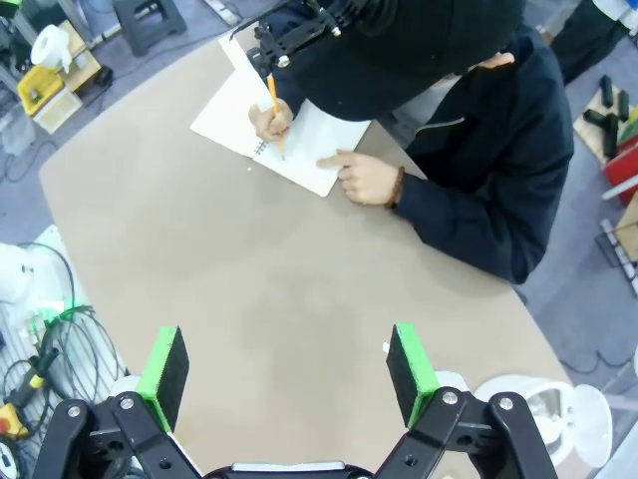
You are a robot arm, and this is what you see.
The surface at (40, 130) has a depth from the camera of 1584 mm.
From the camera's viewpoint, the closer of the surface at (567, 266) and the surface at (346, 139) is the surface at (346, 139).
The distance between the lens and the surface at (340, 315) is 547 mm.
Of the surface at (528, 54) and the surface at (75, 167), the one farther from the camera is the surface at (75, 167).
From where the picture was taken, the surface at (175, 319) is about 539 mm away.
